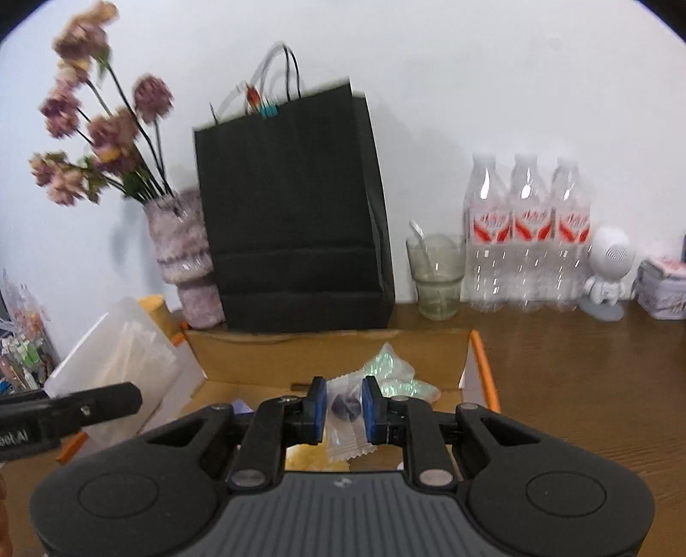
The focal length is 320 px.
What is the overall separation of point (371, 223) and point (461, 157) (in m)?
0.186

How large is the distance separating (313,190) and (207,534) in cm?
37.7

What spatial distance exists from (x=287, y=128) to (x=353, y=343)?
0.892 feet

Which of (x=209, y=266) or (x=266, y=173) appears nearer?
(x=266, y=173)

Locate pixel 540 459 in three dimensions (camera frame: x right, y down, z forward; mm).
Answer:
(43, 33, 55)

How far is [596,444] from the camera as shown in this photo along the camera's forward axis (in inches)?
7.78

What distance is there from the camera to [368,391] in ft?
0.376

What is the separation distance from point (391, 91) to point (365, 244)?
24.2 centimetres

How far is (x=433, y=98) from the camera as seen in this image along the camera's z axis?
0.370 metres

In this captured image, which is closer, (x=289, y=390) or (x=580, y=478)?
(x=580, y=478)

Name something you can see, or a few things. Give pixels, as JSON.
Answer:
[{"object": "clear sachet", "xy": [345, 422]}]

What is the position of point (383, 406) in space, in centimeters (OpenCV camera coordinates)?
(1.3, 3.2, 10.2)

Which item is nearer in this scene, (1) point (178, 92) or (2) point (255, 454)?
(2) point (255, 454)

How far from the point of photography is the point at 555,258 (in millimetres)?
378

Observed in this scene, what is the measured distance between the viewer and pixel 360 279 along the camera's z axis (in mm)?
400

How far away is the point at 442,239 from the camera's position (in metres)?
0.463

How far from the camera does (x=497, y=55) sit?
1.009 feet

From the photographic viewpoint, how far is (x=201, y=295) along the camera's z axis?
51.2 cm
